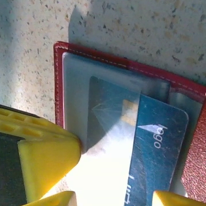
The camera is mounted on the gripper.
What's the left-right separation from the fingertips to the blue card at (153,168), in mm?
18 mm right
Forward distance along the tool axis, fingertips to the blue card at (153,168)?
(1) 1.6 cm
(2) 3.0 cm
1
